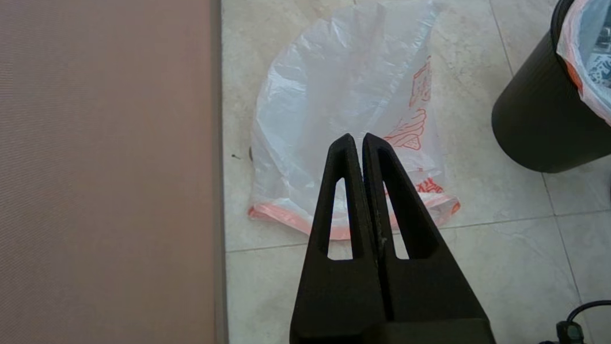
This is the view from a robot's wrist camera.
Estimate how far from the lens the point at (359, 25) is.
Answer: 0.511 m
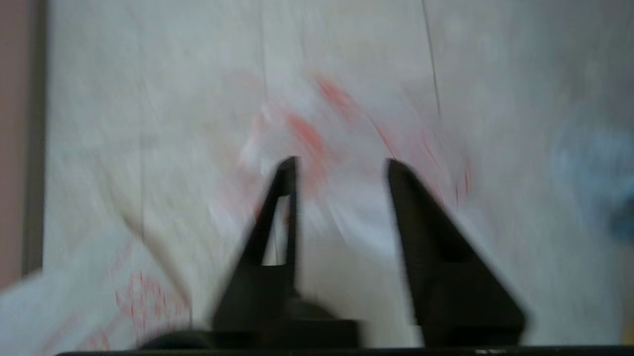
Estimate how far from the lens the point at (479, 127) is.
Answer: 0.467 m
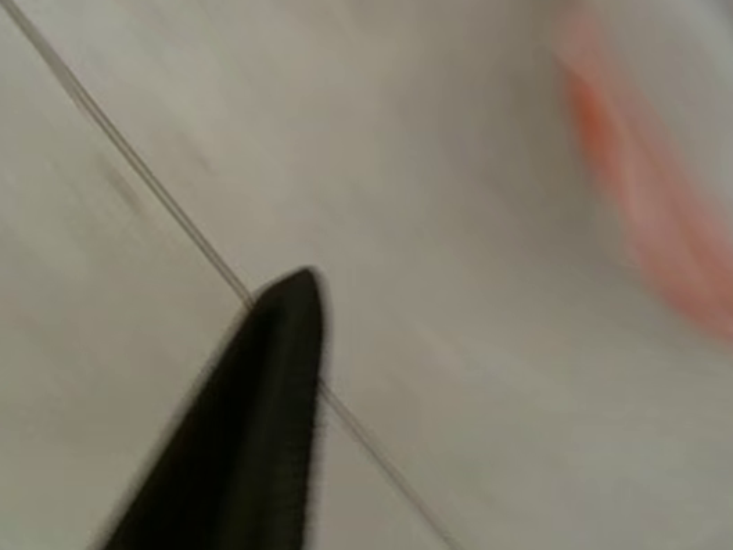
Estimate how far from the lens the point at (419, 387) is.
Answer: 0.286 m
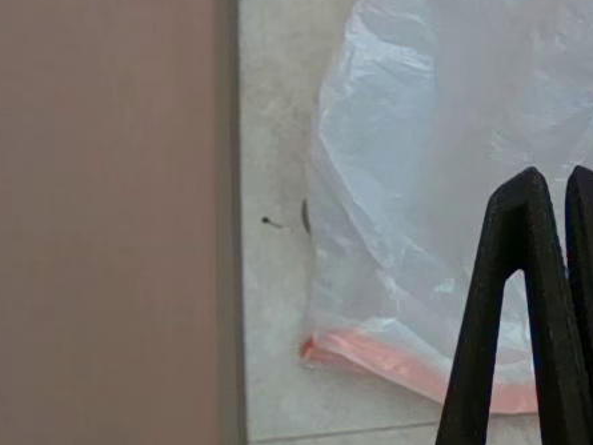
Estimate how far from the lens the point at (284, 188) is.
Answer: 0.766 m
